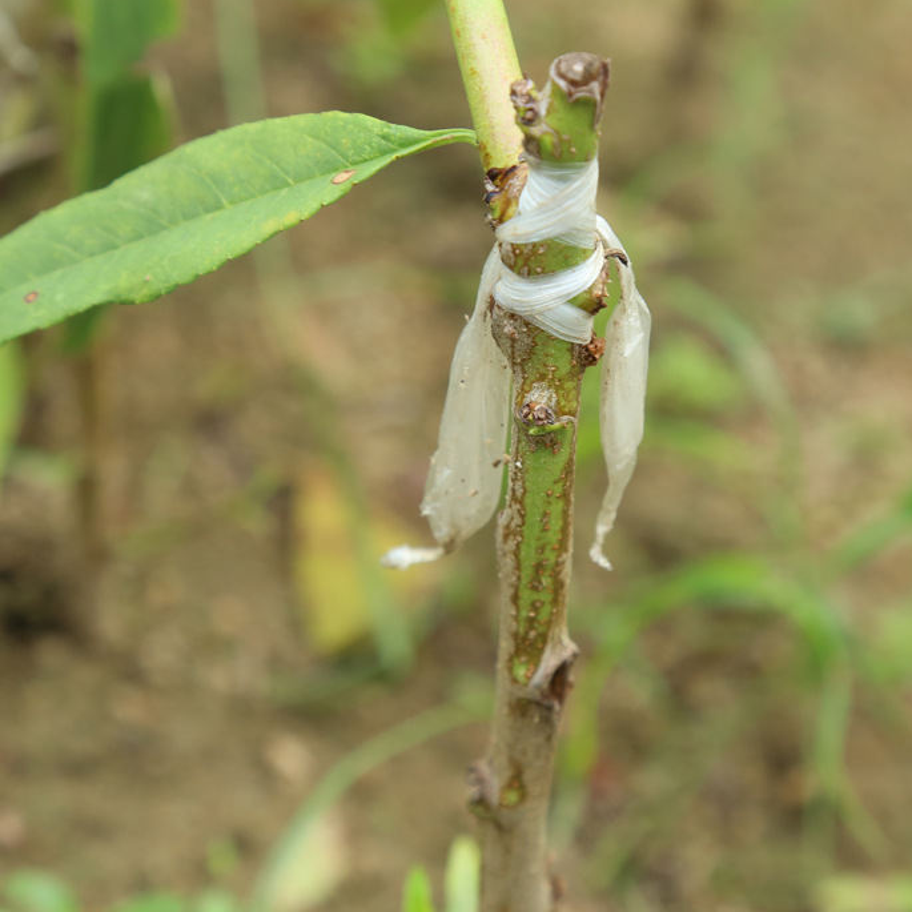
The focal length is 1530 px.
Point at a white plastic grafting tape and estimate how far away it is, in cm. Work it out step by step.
Position in the image: (491, 377)
Edge pixels: (436, 557), (595, 161)
Span in the image = √((595 - 436)² + (557 - 161)²) = 427 px
Real span ≈ 6.0 cm
Depth = focal length × real span / span in the image = 1530 × 6.0 / 427 = 21.5 cm
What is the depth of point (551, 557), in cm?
20.6
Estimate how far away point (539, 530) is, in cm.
20.4
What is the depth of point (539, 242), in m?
0.19
